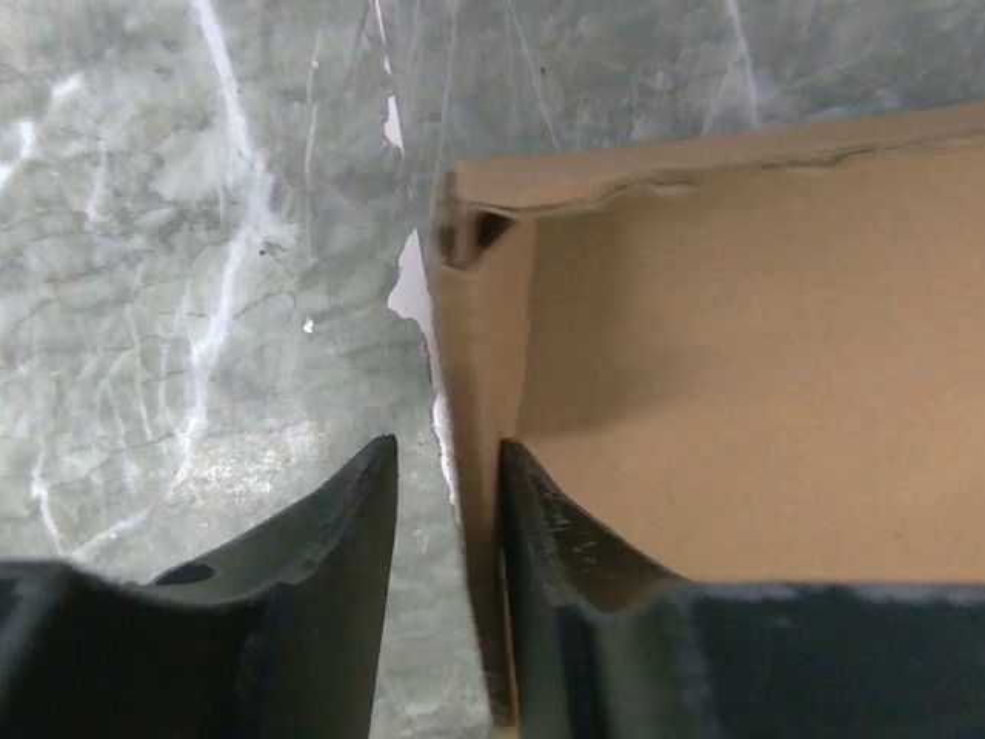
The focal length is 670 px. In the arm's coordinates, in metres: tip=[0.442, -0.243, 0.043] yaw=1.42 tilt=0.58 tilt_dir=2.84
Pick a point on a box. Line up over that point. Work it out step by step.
Box: pixel (828, 387)
Spot straight below the gripper: (444, 412)
Offset right in the picture ≈ 0.098 m
Offset up in the picture ≈ 0.008 m
Picture right, in the arm's axes = (cos(yaw), sin(yaw)) = (cos(1.42), sin(1.42)) = (0.150, 0.989)
Picture up, in the arm's axes = (-sin(yaw), cos(yaw)) = (-0.989, 0.150)
Move = offset right × picture right + offset up × picture up = 0.098 × (0.150, 0.989) + 0.008 × (-0.989, 0.150) = (0.007, 0.098) m
Goal = tip + move = (0.442, -0.243) + (0.007, 0.098) = (0.449, -0.145) m
Distance to move = √(0.007² + 0.098²) = 0.098 m
Already lined up (within 0.02 m)? 0.098 ≥ 0.02, so no
